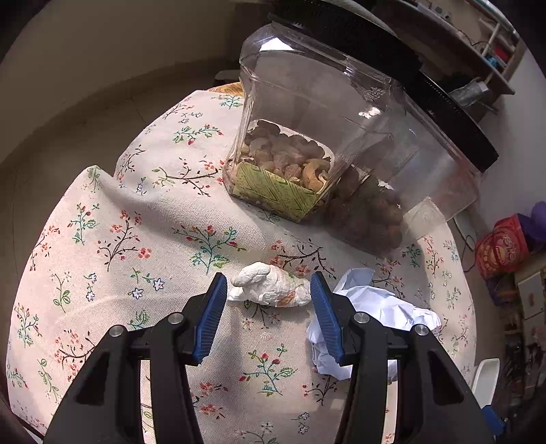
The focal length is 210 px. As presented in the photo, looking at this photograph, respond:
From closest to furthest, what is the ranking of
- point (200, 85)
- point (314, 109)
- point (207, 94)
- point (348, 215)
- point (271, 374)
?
point (314, 109) < point (271, 374) < point (348, 215) < point (207, 94) < point (200, 85)

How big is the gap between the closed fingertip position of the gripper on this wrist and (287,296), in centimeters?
1.7

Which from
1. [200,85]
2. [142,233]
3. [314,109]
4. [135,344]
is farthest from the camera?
[200,85]

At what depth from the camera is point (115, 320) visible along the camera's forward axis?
0.371ft

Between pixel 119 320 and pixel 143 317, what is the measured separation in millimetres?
21

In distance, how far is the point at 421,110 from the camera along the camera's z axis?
8.4cm

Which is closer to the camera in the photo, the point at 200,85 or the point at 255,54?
the point at 255,54

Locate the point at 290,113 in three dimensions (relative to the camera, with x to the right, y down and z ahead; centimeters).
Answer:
(1.2, -6.2, 10.4)

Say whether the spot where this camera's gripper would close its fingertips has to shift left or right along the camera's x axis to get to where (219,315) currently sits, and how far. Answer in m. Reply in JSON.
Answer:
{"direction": "left", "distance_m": 0.025}

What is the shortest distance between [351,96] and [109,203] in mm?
201

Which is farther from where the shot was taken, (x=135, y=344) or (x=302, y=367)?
(x=302, y=367)

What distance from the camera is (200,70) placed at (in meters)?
0.738

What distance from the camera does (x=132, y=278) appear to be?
131mm

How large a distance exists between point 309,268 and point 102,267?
16.5 cm

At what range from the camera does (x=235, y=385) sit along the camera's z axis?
0.382 ft

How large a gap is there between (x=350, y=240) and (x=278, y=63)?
0.158 m

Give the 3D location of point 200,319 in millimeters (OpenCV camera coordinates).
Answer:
(-28, 38, 76)

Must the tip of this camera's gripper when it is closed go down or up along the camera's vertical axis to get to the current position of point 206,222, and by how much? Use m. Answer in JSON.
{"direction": "up", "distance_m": 0.037}

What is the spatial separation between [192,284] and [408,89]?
195 mm

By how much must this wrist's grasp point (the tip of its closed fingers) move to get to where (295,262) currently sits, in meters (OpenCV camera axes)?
(0.020, -0.008, 0.024)

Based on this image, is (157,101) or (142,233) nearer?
(142,233)

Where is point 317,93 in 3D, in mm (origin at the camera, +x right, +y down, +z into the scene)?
(24, -66, 87)

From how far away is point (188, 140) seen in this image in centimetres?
19.6

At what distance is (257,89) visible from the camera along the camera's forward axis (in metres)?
0.095

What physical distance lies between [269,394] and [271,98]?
193mm

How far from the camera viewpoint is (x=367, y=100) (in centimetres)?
8.4

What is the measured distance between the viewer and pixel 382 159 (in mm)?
118
